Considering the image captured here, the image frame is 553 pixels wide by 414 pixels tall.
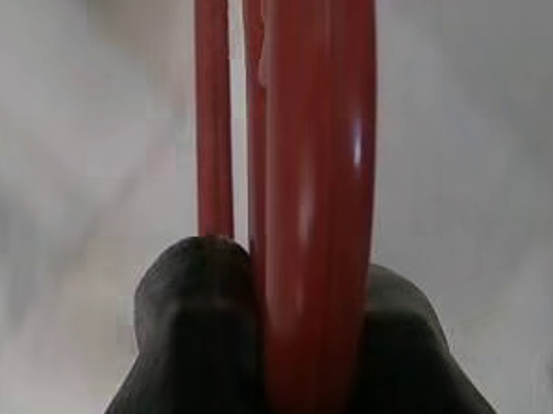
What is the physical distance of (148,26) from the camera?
2.195ft

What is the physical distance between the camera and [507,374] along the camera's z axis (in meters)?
0.676

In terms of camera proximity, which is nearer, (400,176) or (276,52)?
(276,52)

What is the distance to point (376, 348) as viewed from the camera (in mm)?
69

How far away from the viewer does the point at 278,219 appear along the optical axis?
6.2 cm

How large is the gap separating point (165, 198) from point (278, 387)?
0.604 m

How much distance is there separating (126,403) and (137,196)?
603 mm

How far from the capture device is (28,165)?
25.57 inches

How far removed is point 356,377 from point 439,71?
0.658 meters

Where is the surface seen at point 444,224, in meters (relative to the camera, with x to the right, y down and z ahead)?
(0.147, 0.015, 0.682)

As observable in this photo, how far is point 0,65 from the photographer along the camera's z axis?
0.654m

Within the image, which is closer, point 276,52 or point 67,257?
point 276,52

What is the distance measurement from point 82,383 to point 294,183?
624mm

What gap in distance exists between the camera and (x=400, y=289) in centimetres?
7.7

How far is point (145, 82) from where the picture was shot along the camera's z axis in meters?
0.665

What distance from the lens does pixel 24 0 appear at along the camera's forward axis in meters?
0.661

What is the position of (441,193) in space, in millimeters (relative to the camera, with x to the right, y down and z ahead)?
(144, -13, 684)

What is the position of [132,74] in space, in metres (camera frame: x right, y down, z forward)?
(-0.128, -0.118, 0.665)

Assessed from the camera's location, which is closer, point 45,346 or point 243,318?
point 243,318

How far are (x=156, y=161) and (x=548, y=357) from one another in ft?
1.256
